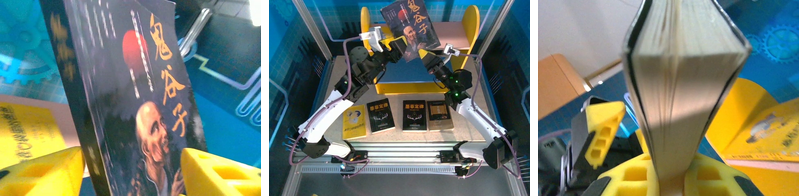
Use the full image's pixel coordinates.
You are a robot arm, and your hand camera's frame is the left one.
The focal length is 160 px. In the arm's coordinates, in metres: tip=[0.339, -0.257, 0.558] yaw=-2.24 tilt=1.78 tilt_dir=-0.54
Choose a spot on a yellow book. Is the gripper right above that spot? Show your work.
Yellow book: at (24, 134)
Going straight down, the gripper lands at: (127, 163)
Gap right in the picture ≈ -0.108 m
Gap up in the picture ≈ 0.125 m
Picture right, in the arm's axes = (cos(yaw), sin(yaw)) = (cos(-2.24), sin(-2.24)) = (-0.620, -0.784)
Picture up, in the arm's axes = (-sin(yaw), cos(yaw)) = (0.784, -0.620)
Move = gap right × picture right + gap up × picture up = -0.108 × (-0.620, -0.784) + 0.125 × (0.784, -0.620) = (0.165, 0.007) m
New position = tip + move = (0.339, -0.257) + (0.165, 0.007) = (0.504, -0.250) m
Length of the move = √(0.165² + 0.007²) = 0.165 m
Lined up (within 0.02 m)? 0.165 ≥ 0.02, so no
